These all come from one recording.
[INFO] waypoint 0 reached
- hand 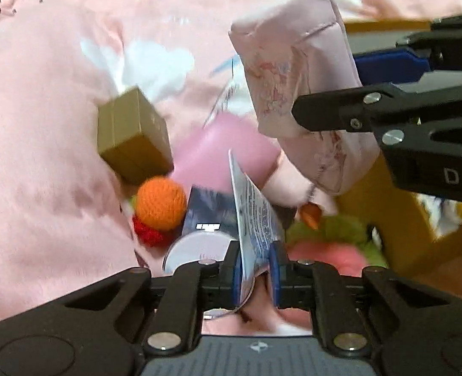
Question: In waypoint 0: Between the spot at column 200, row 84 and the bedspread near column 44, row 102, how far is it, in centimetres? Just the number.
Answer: 16.7

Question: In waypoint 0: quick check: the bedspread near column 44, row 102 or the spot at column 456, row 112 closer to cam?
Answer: spot at column 456, row 112

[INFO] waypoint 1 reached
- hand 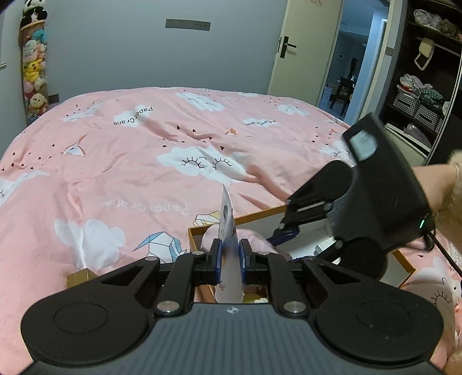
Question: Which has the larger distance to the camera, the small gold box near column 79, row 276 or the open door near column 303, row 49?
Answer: open door

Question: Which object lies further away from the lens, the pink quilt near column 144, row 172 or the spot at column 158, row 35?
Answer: spot at column 158, row 35

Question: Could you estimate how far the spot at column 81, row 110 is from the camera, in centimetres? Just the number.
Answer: 78.5

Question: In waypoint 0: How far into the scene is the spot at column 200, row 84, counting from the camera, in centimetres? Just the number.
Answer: 32.3

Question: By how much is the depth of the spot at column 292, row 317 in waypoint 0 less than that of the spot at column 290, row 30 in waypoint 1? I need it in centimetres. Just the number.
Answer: 149.1

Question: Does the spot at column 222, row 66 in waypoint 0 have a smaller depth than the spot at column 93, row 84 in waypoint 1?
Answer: Yes.

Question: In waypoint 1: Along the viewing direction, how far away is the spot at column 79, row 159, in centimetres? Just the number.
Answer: 48.4

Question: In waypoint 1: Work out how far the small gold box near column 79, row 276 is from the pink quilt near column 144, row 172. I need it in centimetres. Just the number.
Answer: 29.5

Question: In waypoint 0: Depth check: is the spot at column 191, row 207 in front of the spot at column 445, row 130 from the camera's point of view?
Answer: No.

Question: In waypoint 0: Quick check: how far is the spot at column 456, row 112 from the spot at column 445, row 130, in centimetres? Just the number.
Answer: 1.2

